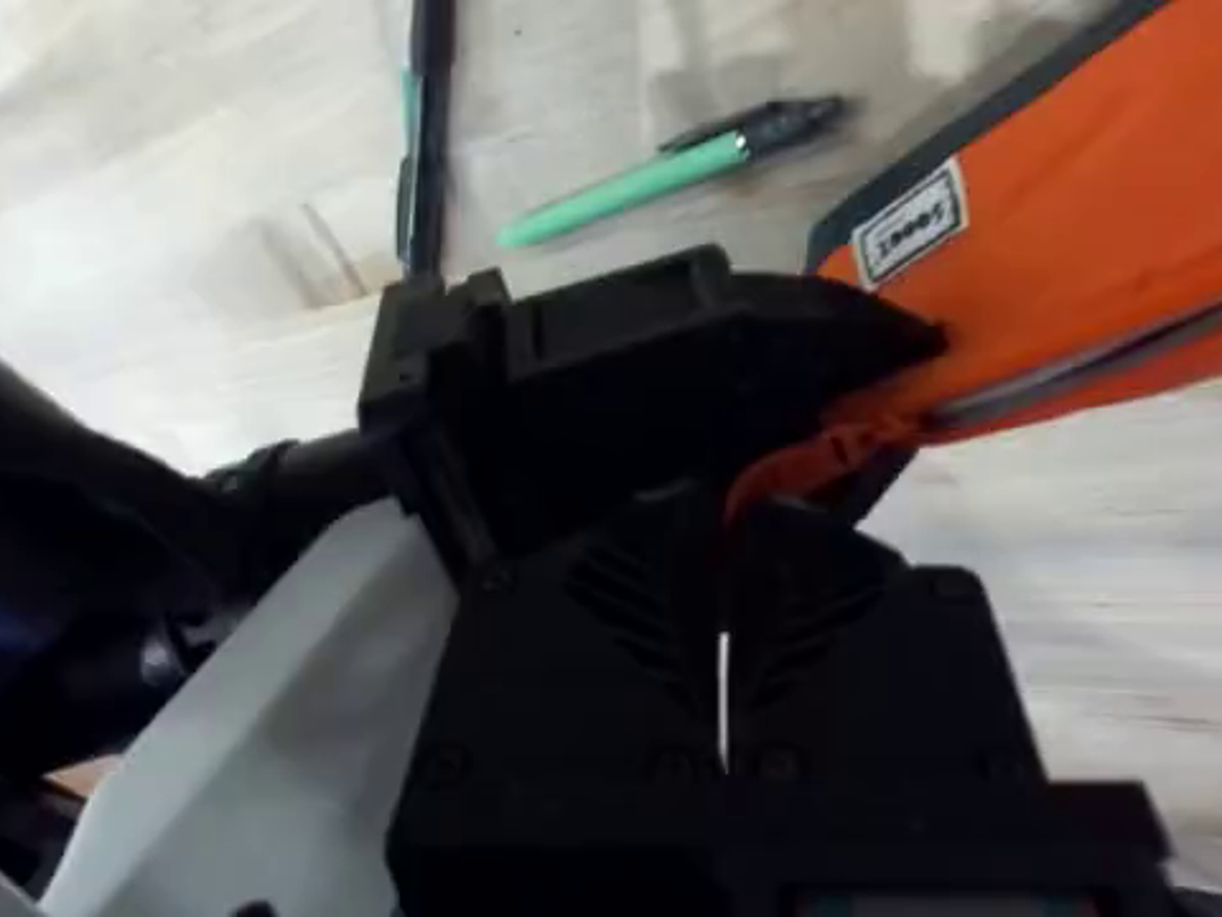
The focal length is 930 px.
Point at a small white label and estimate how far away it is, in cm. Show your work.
Location: (912, 230)
Edge pixels: (856, 268), (964, 186)
Apparent span = √((964 − 856)² + (268 − 186)²) = 136 px
Physical span ≈ 3.6 cm
Distance = focal length × physical span ÷ apparent span = 930 × 3.6 ÷ 136 = 24.6 cm
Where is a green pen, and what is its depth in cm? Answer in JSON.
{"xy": [642, 177], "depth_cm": 30.9}
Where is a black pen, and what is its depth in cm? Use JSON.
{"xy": [423, 128], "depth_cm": 33.7}
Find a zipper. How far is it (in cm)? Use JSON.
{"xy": [798, 464], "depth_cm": 20.6}
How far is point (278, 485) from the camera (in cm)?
18.8
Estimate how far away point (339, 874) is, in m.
0.148
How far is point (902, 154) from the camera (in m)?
0.276
